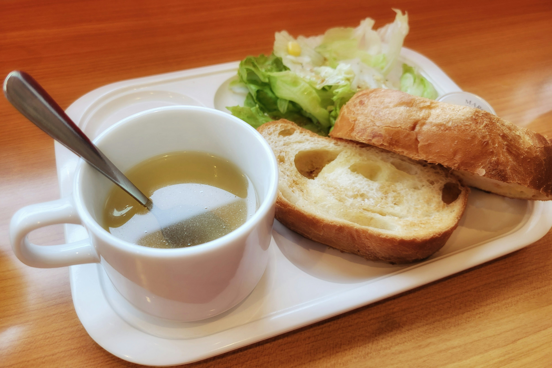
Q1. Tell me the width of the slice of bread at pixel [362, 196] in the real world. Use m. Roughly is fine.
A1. 0.06 metres

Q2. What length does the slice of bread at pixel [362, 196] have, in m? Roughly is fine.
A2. 0.12 metres

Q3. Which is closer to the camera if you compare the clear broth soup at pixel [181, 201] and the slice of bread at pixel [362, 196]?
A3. The clear broth soup

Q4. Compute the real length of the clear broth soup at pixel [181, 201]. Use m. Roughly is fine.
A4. 0.07 metres

